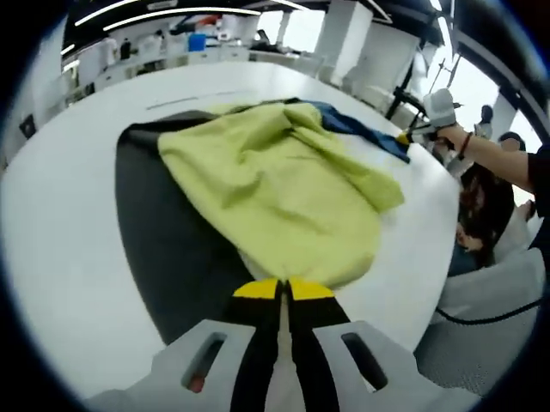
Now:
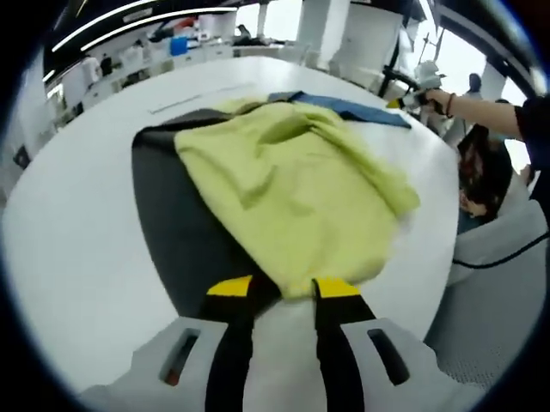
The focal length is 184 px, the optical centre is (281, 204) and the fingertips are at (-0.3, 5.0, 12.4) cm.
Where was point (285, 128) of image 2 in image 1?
[272, 128]
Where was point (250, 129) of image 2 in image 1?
[237, 130]
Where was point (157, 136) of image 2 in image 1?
[143, 136]
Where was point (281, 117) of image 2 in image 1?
[269, 116]
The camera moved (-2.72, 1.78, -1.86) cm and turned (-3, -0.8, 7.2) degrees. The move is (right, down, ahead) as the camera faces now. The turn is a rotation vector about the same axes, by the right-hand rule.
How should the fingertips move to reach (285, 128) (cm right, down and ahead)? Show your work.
In image 1: (272, 128)
Lens distortion: small
Corrected for the turn = (272, 128) rotated by (3, 0.8, -7.2) degrees = (264, 118)
Parallax in x = 264 - 285 = -21 px
Pixels from centre = 264 - 281 = -17 px
Depth = (focal length * move right - pixels from centre * move ahead) / parallax = (184 * (-2.72) - (-17) * (-1.86)) / (-21) = (-500.48 - 31.62) / (-21) = -532.1 / (-21) = 25.3 cm
Right of the camera ~ 0.6 cm
Down from the camera ~ -11.2 cm
Offset = (right, down, depth) - fingertips = (0.6, -11.2, 25.3) - (-0.3, 5.0, 12.4) = (0.9, -16.2, 12.9) cm
Would the fingertips close on that exact spot? no
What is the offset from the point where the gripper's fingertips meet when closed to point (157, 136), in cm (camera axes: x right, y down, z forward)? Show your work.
In image 1: (143, 136)
Lens distortion: too large to triangulate
Estimated depth ~ 21.5 cm
Right of the camera ~ -18.6 cm
Down from the camera ~ -10.1 cm
Offset = (right, down, depth) - fingertips = (-18.6, -10.1, 21.5) - (-0.3, 5.0, 12.4) = (-18.3, -15.1, 9.1) cm
Would the fingertips close on that exact spot? no
